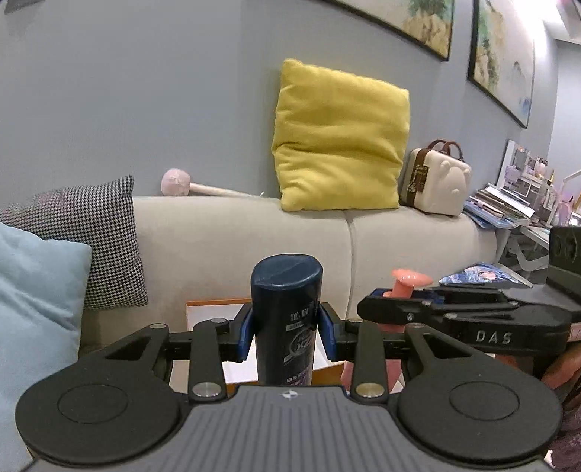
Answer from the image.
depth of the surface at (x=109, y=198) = 44 centimeters
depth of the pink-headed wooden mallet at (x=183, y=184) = 68 centimeters
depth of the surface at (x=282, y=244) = 63 centimeters
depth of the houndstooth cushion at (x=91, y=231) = 42 centimeters
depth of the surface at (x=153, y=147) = 63 centimeters
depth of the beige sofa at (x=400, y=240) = 76 centimeters
